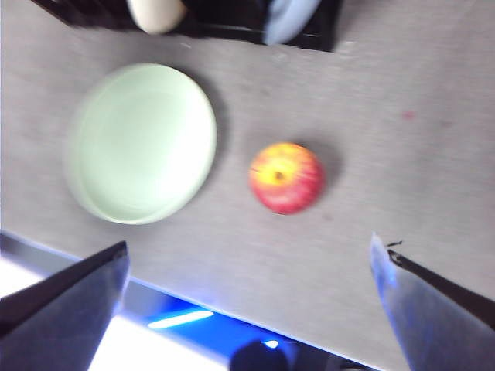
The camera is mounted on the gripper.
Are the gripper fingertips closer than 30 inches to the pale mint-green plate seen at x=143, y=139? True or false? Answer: True
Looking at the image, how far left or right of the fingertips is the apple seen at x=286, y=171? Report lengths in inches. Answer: It's 1.2 inches to the right.
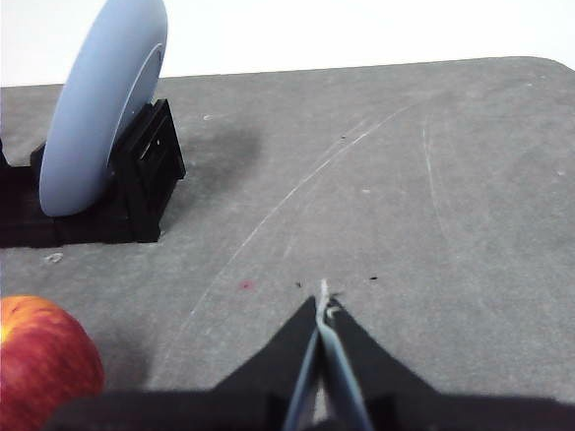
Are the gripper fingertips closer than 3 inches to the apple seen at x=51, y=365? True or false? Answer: False
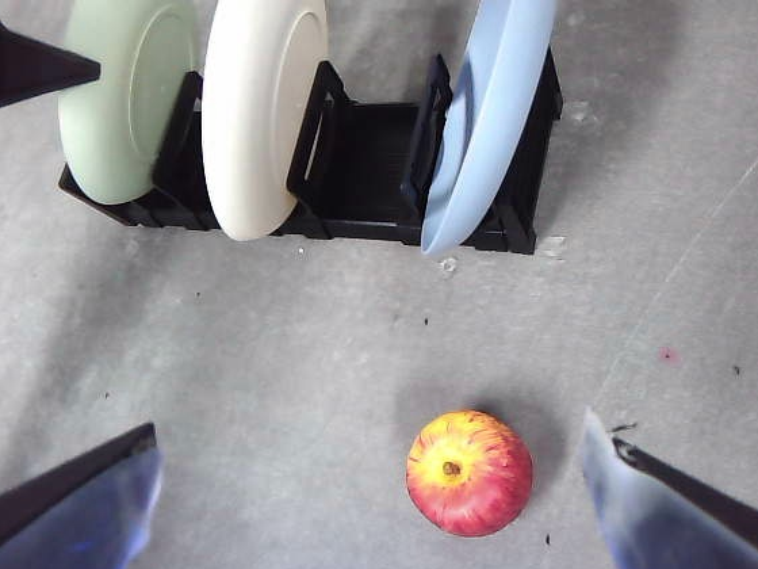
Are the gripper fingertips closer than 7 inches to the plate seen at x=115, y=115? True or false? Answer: False
